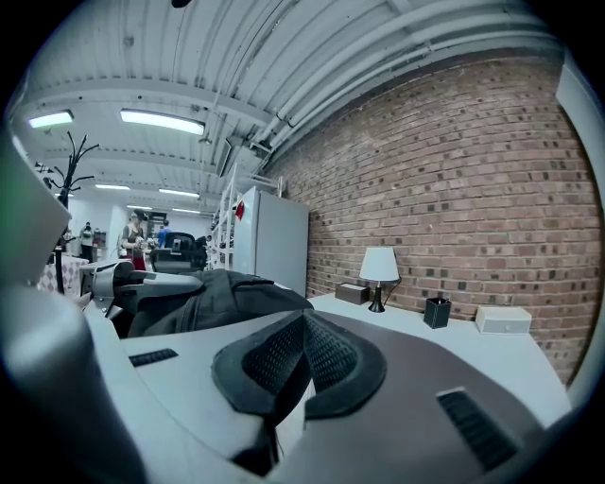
Give the depth of the spot at pixel (x=250, y=267) relative to the camera.
Answer: 3.2 feet
Tell me the distance between the camera and the spot at pixel (x=207, y=120).
Answer: 5.0 feet
what depth is the spot at pixel (x=186, y=234) at
Answer: 3.6 feet
How far is the spot at pixel (x=197, y=226) from where the picture was taken?
Answer: 13.5 feet
Depth ordering question: the spot at pixel (x=329, y=164) in front of the spot at pixel (x=342, y=294) relative to the camera? Write 1 for yes and 0 for no.
Answer: 0
I want to know how far the spot at pixel (x=342, y=294) is from the spot at pixel (x=329, y=164).
Answer: 3.7 feet
